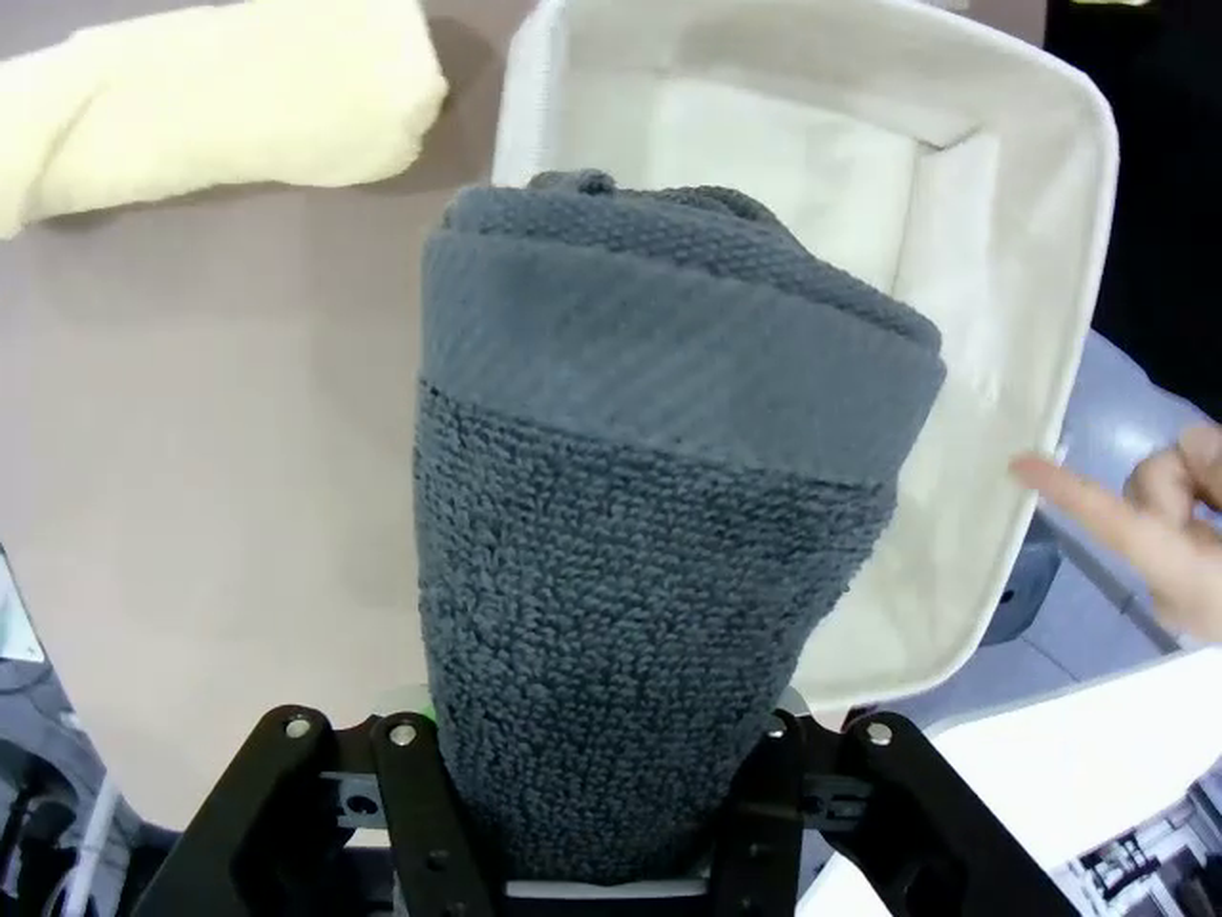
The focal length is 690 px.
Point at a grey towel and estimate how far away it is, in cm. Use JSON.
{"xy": [673, 409], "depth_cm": 7.7}
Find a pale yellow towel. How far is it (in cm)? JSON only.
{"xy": [270, 90], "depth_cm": 18.1}
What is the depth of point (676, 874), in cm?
9.6
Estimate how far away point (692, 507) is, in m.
0.080
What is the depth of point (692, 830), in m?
0.095
